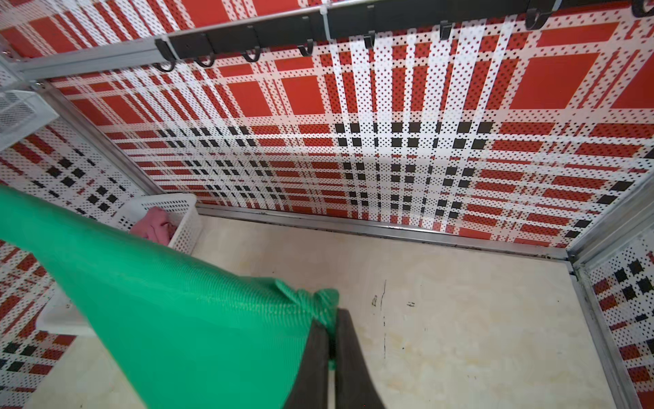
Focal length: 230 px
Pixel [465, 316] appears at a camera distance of 453mm.
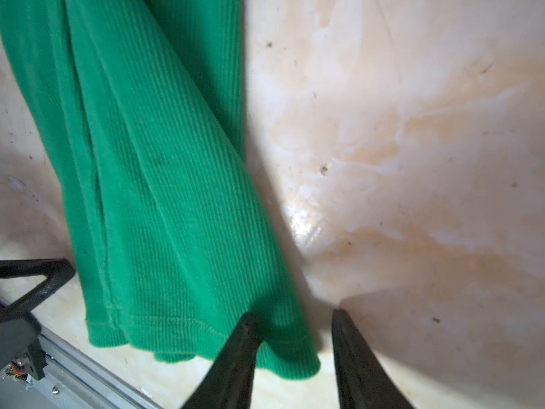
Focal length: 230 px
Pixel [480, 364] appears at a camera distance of 73mm.
